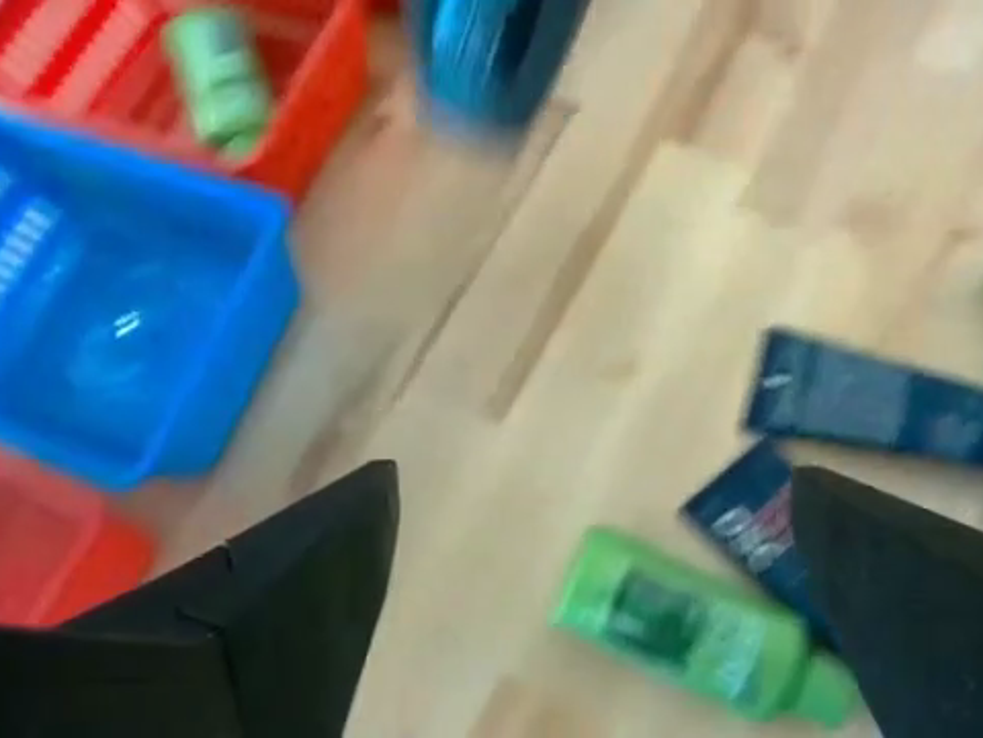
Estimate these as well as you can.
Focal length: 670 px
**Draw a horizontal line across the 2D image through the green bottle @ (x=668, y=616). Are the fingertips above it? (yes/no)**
yes

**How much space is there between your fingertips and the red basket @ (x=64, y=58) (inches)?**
14.3 in

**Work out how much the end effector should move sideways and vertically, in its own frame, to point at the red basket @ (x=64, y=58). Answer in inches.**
left by 9.5 in; up by 3.6 in

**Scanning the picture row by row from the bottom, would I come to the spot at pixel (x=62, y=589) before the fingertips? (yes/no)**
yes

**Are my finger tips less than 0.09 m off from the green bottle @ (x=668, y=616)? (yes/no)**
no

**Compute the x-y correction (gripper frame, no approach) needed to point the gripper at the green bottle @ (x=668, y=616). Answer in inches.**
right by 1.3 in; down by 3.8 in

